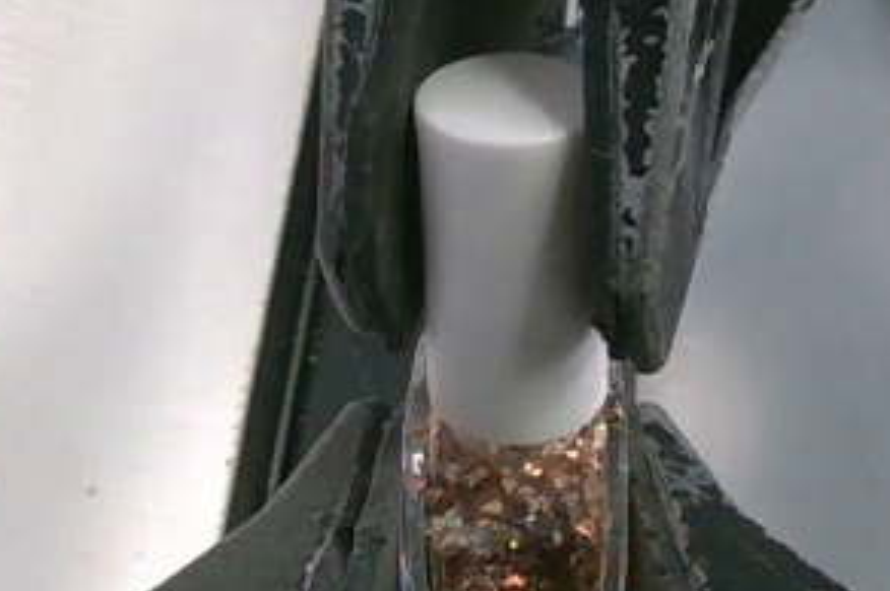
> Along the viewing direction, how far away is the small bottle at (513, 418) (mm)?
Depth: 115 mm.
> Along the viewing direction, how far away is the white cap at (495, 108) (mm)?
Depth: 103 mm.
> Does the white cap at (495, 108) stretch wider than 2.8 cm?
No
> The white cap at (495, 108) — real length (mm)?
I'd put the white cap at (495, 108) at 33 mm.
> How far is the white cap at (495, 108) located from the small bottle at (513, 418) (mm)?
Around 28 mm.
